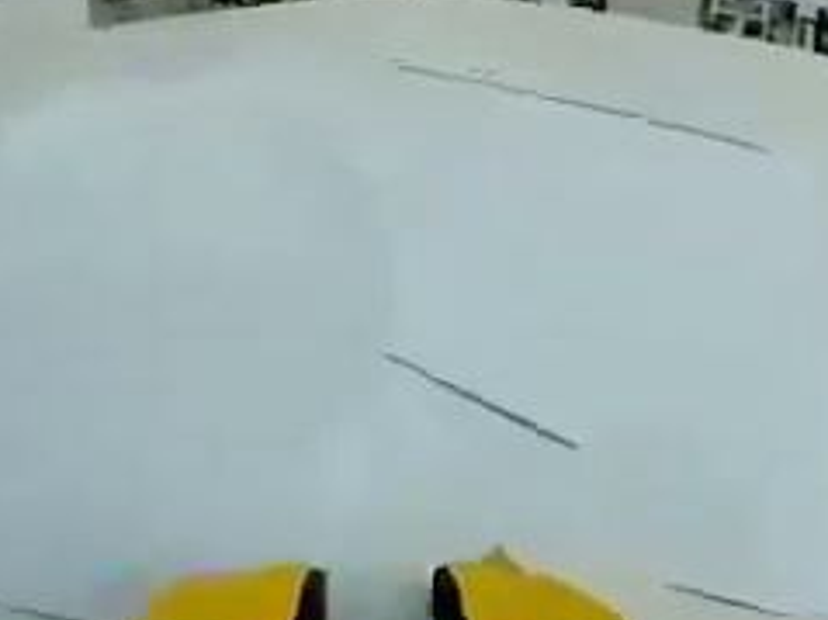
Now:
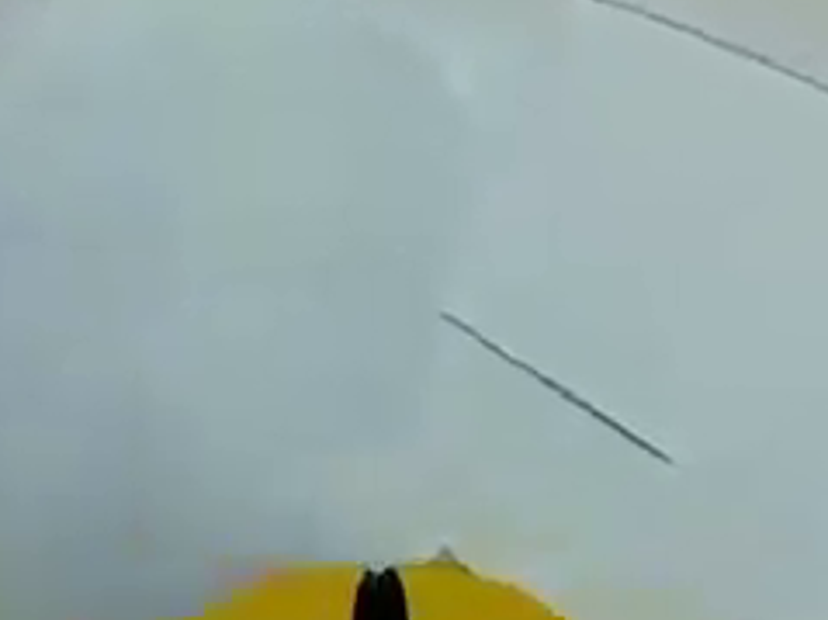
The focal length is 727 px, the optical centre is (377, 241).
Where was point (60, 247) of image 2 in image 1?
[21, 312]
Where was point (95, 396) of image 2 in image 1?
[44, 423]
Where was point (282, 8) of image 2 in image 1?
[234, 122]
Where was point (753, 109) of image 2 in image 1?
[682, 171]
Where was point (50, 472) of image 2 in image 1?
out of view
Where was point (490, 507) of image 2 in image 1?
[407, 499]
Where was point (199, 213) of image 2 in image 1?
[148, 282]
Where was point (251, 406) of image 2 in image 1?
[185, 427]
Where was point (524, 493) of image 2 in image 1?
[441, 487]
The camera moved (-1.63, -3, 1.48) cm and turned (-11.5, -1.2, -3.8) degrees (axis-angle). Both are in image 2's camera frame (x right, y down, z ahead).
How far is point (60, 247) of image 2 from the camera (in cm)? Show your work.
In image 1: (21, 312)
Lens distortion: too large to triangulate
Depth by eye ≈ 20.3 cm
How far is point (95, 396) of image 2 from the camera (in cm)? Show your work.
In image 1: (44, 423)
Lens distortion: too large to triangulate
Depth by eye ≈ 15.9 cm
